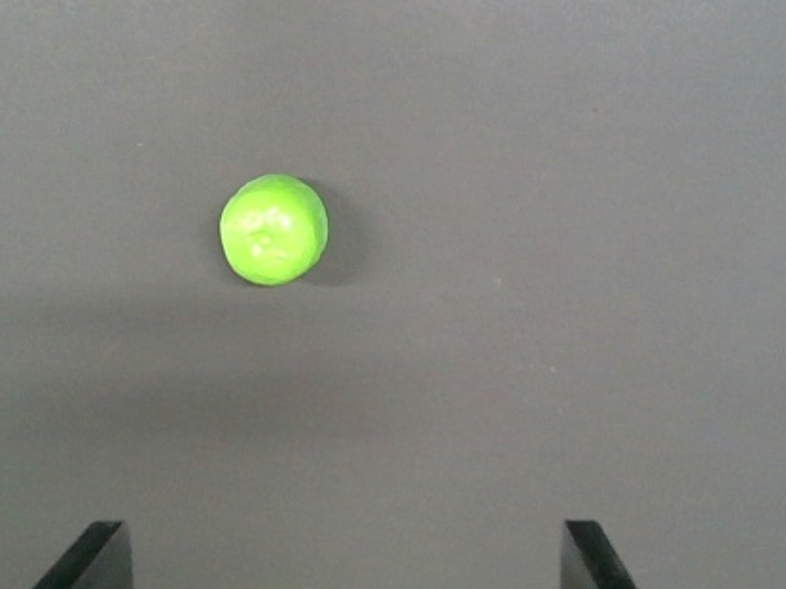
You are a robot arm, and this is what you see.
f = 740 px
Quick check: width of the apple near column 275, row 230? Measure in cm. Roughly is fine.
8 centimetres
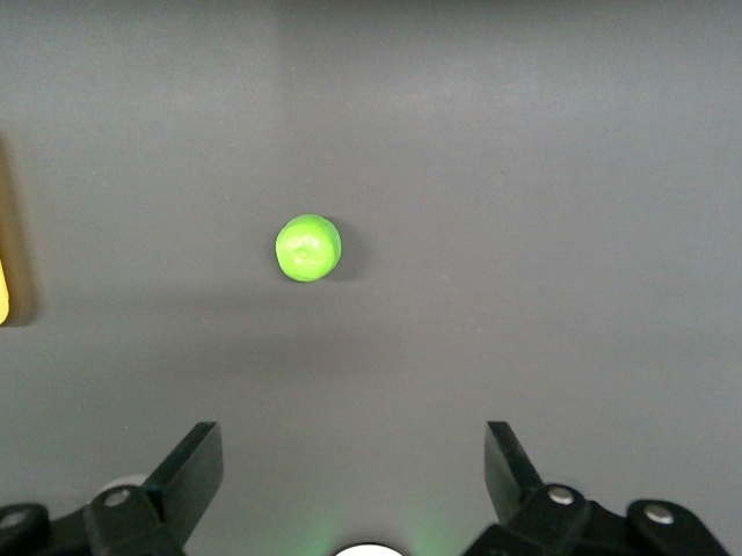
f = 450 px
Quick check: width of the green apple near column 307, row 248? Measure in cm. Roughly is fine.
8 centimetres
